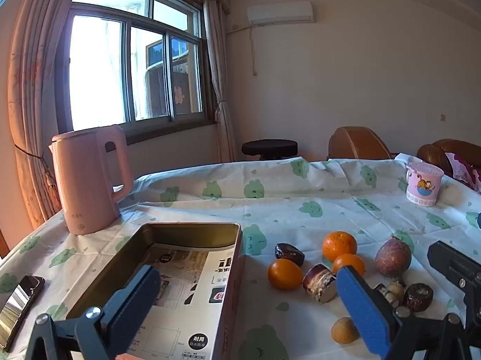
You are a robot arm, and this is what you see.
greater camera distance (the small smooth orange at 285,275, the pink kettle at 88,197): pink kettle
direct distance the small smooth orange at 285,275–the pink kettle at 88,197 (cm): 40
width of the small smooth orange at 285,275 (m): 0.04
